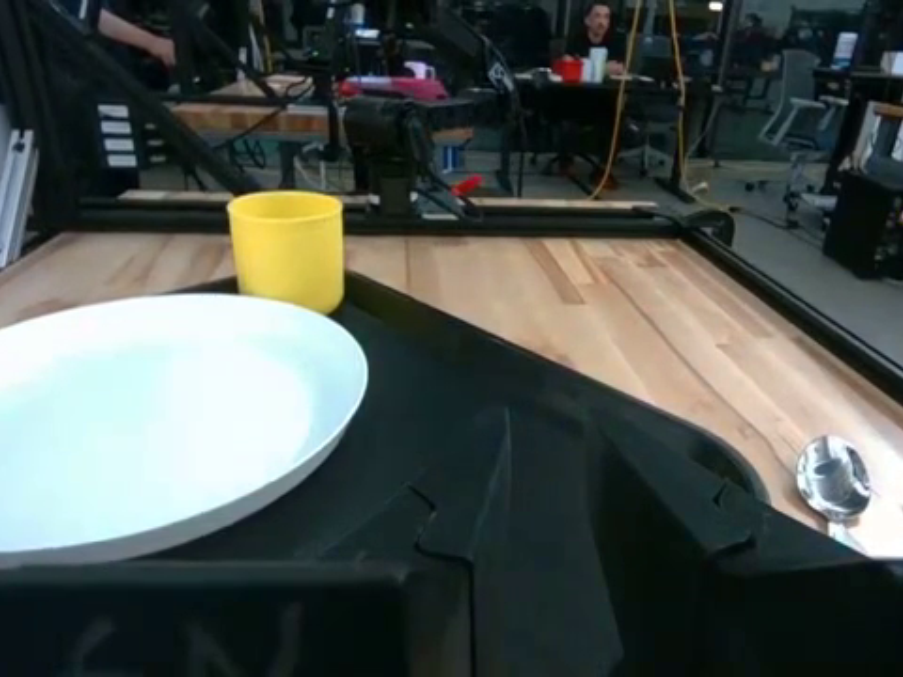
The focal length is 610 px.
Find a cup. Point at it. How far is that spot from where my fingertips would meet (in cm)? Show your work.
Where the fingertips would meet: at (560, 441), depth ≈ 10.9 cm
Cup: at (285, 222), depth ≈ 45.6 cm
Ahead = object depth − fingertip depth = 45.6 − 10.9 = 34.7 cm
Right of the fingertips ≈ -17.2 cm
Down from the fingertips ≈ -10.4 cm
Distance = √(ahead² + right² + down²) = √(34.7² + (-17.2)² + (-10.4)²) = 40.1 cm
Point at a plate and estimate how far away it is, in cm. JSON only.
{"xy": [117, 424], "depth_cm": 36.2}
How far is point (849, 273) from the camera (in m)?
3.154
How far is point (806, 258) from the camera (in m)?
3.333
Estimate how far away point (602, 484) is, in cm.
9.1
